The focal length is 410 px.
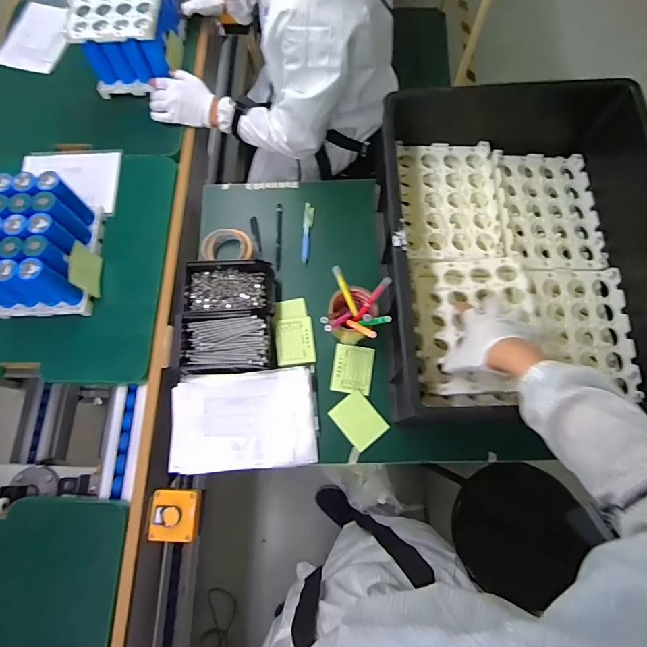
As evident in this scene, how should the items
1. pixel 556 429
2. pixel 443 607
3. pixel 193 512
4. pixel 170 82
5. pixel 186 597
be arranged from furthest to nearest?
pixel 186 597, pixel 170 82, pixel 193 512, pixel 556 429, pixel 443 607

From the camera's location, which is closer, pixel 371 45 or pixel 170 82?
pixel 371 45

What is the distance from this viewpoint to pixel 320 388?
2.574ft

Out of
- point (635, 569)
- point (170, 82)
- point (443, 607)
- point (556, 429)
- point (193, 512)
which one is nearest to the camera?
point (635, 569)

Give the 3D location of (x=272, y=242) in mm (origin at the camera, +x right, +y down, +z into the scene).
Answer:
(-110, -173, 879)

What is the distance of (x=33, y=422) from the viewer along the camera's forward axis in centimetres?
114.1

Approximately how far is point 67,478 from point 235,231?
1.981 ft

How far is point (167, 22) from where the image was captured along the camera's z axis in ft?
2.974

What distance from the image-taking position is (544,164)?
0.826 metres

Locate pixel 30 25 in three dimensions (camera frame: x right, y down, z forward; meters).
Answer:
(-0.730, -0.741, 1.010)

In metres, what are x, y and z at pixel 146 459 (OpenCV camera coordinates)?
(-0.319, 0.245, 0.732)

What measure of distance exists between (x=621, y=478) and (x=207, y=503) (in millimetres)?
1104

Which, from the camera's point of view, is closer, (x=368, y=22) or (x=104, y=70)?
(x=368, y=22)

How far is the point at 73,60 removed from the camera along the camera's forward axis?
37.11 inches

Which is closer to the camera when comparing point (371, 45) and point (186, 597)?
point (371, 45)

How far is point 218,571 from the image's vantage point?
1.257 metres

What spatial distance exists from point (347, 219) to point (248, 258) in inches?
8.84

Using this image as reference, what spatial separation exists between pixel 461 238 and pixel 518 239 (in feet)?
0.351

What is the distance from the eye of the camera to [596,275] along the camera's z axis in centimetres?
74.4

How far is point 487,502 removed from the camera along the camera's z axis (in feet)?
3.269

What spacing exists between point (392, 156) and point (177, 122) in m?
0.526

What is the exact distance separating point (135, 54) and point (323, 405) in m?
0.842

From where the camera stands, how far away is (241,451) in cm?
73.2
